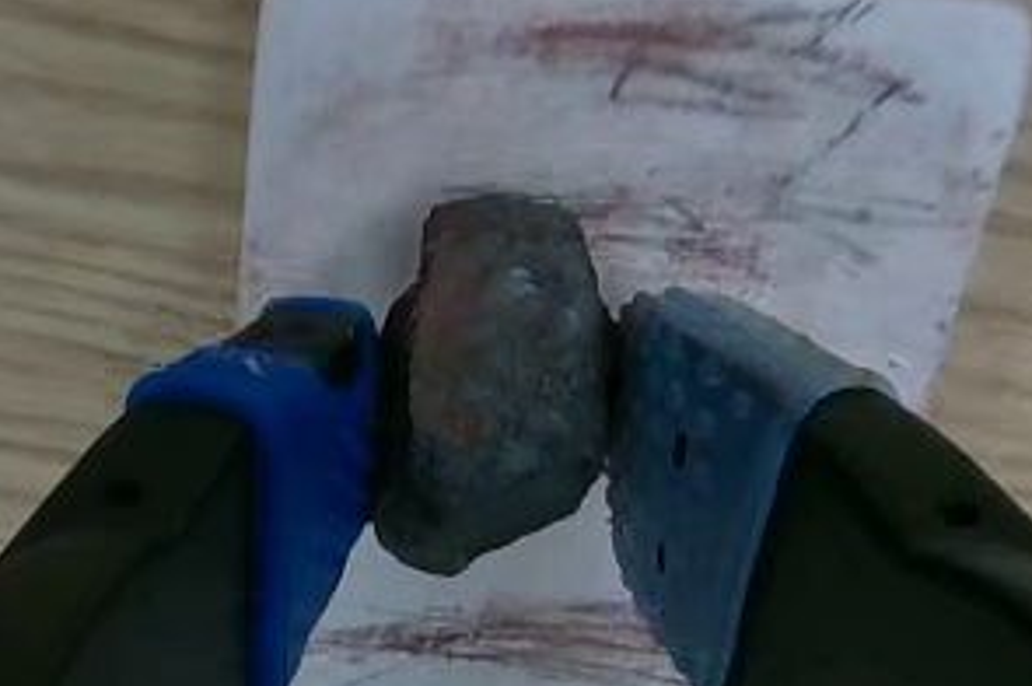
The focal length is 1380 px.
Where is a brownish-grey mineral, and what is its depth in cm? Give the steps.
Location: (505, 337)
Edges: (383, 378), (610, 391)
Size in pixels = √((610 - 383)² + (391 - 378)²) = 227 px
Physical size ≈ 2.1 cm
Distance = focal length · physical size / size in pixels = 1380 · 2.1 / 227 = 12.8 cm
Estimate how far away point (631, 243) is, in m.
0.119
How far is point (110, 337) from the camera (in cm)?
14.2
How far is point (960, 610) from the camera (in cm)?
8.4
